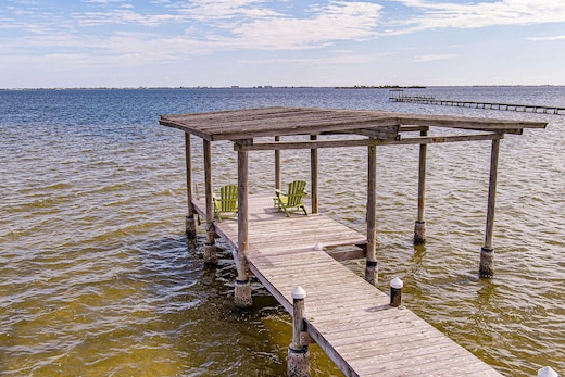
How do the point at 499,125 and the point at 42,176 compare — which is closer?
the point at 499,125

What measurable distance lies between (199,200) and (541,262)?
9069mm

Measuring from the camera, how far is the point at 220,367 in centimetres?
798

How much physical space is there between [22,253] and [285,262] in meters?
7.60

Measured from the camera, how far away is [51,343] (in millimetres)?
8786

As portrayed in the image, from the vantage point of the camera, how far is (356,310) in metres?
7.50

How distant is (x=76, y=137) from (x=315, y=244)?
35.1 meters

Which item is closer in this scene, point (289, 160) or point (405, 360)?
point (405, 360)

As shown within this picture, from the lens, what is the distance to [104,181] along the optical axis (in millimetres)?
22314

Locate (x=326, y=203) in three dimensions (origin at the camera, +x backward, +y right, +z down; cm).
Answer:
(-1850, 160, 56)

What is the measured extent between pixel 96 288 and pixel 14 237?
486cm

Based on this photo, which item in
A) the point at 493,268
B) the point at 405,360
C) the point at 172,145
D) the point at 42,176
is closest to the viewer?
the point at 405,360

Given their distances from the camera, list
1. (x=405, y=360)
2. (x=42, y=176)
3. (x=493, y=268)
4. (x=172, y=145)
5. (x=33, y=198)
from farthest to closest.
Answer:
(x=172, y=145), (x=42, y=176), (x=33, y=198), (x=493, y=268), (x=405, y=360)

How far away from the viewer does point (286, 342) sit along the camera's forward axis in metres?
8.71

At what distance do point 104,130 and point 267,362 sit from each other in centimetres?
4314

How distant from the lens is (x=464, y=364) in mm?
6085

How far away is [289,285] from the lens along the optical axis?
332 inches

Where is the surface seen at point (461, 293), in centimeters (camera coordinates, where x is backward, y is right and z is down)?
(-1059, 375, 221)

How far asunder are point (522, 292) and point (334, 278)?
4.50 m

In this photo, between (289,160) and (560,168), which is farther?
(289,160)

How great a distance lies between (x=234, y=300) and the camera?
1023cm

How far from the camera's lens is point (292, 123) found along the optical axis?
935 centimetres

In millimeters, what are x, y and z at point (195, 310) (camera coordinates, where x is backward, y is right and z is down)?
(-10057, -1728, 2407)
